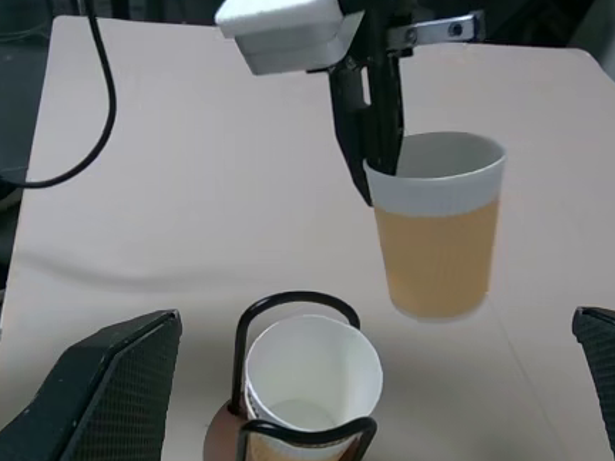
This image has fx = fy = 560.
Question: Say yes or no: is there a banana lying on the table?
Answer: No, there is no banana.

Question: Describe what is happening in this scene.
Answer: A black and white gripper holds a white and tan cup by its rim above a pale tabletop. Another cup sits below in a holder with black curved loops. Dark ridged fingers reach in from the lower left and right edges, and a black cable curves across the upper left.

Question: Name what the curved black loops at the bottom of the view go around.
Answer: A white-rimmed cup

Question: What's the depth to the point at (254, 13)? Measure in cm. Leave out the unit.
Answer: 20.6

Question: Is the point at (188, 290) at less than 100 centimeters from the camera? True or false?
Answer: true

